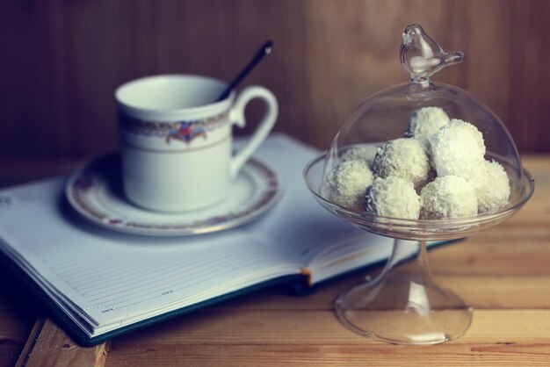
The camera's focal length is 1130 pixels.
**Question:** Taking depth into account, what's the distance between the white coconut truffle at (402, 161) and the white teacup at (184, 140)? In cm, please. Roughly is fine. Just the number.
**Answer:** 17

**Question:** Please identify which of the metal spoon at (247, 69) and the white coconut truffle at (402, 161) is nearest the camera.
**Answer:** white coconut truffle

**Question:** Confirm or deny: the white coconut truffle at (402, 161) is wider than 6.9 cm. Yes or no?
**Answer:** No

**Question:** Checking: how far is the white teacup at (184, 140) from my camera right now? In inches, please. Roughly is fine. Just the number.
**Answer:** 29

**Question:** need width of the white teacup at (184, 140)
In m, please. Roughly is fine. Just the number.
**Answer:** 0.11

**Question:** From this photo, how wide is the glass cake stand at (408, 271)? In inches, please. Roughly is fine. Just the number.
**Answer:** 5

